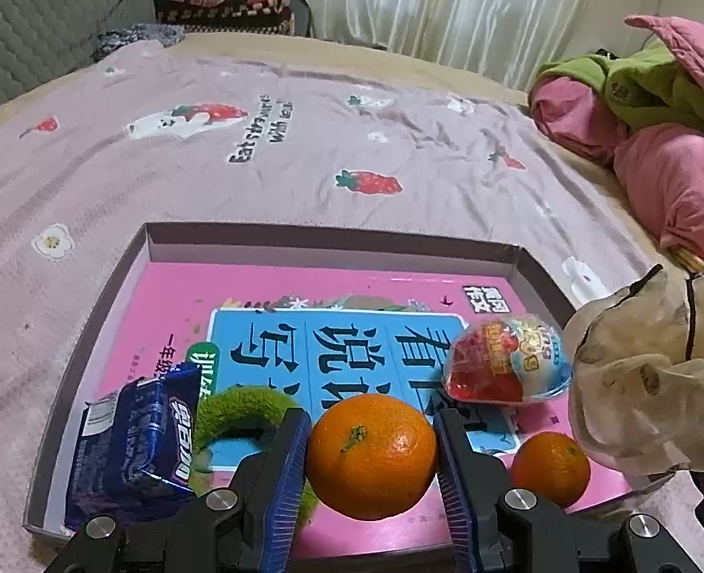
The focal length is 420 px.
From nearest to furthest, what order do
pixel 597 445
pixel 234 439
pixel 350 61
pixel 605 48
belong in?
1. pixel 597 445
2. pixel 234 439
3. pixel 350 61
4. pixel 605 48

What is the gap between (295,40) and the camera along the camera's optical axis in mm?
1309

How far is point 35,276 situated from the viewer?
0.770ft

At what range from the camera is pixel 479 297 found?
0.306m

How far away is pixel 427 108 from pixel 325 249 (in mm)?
532

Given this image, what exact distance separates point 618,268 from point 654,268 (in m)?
0.357

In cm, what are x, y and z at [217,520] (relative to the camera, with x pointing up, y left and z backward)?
(-4.4, 2.6, -6.8)

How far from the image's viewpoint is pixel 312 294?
0.282 metres

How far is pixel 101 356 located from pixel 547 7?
317.6 cm

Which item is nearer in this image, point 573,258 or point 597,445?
point 597,445

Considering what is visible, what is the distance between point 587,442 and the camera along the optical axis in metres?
0.105

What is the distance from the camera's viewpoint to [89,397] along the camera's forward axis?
176 mm

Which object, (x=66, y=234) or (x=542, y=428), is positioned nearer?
(x=542, y=428)

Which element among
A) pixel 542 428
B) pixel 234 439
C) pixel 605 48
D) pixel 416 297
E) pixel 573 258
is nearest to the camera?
pixel 234 439

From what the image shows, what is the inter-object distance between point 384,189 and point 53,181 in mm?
349

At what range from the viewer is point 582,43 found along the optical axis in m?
2.335

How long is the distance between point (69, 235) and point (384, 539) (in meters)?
0.306

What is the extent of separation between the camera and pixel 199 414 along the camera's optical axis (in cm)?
17.1

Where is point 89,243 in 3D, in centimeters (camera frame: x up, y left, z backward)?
(3.6, 20.5, -27.7)

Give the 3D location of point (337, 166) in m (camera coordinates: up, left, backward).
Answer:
(0.136, 0.017, -0.460)

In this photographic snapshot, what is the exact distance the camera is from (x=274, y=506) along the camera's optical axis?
0.076 meters

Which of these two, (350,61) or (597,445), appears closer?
(597,445)

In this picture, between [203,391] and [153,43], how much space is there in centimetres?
95.6
